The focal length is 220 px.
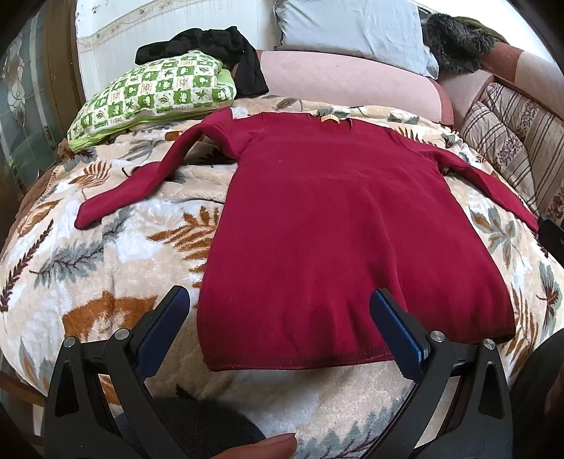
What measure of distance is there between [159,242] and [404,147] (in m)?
0.478

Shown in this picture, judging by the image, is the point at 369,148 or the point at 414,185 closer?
the point at 414,185

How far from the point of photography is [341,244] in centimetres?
20.5

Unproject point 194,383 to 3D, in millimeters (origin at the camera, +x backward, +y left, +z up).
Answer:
(-124, 63, -114)

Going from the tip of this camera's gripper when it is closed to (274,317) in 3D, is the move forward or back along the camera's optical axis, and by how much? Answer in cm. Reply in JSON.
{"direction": "forward", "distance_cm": 2.3}

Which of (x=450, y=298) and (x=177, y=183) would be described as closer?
(x=450, y=298)

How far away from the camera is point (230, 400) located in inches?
4.81

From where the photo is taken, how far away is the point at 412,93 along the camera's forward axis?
507mm

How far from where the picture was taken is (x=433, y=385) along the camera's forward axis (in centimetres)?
4.0

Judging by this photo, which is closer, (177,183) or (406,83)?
(177,183)

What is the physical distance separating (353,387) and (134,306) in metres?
0.199

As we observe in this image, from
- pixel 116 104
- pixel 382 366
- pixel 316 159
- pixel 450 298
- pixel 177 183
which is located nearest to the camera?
pixel 382 366

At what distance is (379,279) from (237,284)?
125mm

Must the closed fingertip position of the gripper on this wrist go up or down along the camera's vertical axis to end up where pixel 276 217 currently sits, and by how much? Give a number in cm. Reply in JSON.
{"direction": "up", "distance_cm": 4.9}

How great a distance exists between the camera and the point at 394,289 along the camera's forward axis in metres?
0.169

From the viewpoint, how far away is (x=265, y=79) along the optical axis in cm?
51.6

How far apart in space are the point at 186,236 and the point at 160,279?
0.057 metres

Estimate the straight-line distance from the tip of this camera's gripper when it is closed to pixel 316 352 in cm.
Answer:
5.6

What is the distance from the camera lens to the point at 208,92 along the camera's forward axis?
417 mm

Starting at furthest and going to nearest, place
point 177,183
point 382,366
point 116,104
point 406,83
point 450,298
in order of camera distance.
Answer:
point 406,83 > point 116,104 > point 177,183 > point 450,298 > point 382,366

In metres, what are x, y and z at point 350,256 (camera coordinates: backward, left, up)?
(-0.196, -0.067, -0.023)

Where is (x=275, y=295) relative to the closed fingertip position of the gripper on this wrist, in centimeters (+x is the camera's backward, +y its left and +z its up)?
(-3.6, 0.2, -1.6)

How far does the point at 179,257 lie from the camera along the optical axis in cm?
20.2

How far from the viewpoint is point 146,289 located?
174 mm

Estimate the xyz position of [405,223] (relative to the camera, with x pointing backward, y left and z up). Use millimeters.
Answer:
(-225, -149, 9)

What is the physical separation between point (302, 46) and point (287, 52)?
2.59 inches

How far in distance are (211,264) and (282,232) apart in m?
0.074
